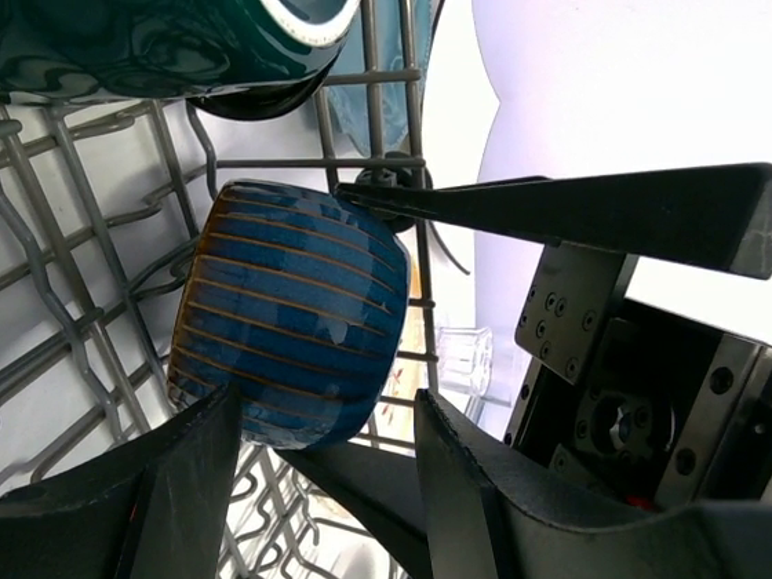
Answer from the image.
Question: So if I just push forward from here, do I pass within 9.7mm of the blue striped cup @ (297, 294)?
Answer: No

Question: Is the dark teal mug @ (8, 50) to the gripper's left or to its right?
Answer: Left

Question: Would a 20mm advance of the TCP along its approach vector fall short of the dark teal mug @ (8, 50)?
Answer: Yes

Question: Tell me the along-axis distance from the gripper's tips to the blue striped cup @ (297, 294). A rough figure will do.
Answer: Around 22mm

